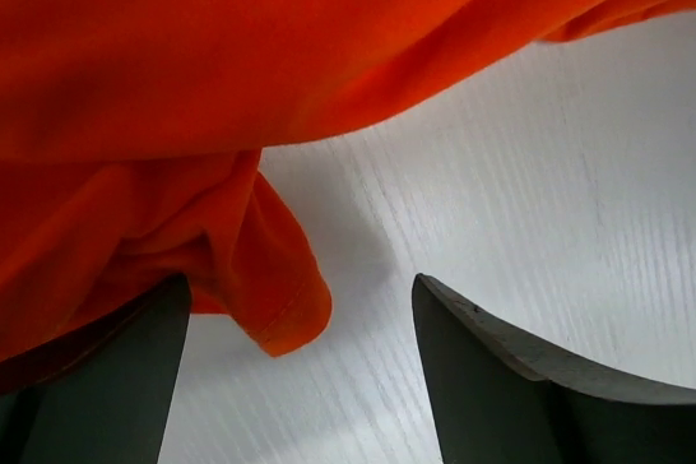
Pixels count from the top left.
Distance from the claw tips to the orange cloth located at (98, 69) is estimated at 0.08 meters.
